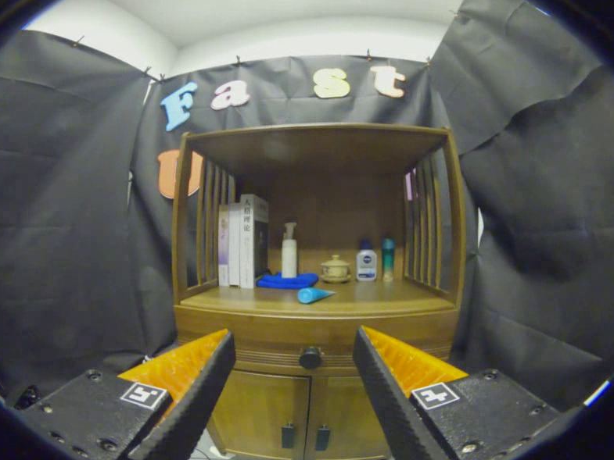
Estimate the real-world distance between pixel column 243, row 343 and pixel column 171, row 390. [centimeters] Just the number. 30.4
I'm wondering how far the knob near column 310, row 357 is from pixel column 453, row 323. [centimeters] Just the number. 22.9
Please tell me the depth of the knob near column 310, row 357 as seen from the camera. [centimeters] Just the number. 31.1
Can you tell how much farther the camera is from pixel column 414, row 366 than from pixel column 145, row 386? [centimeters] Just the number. 3.2
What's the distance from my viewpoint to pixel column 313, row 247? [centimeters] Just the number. 70.3
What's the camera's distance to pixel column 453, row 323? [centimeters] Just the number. 32.1
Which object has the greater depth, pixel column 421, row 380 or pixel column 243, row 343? pixel column 243, row 343
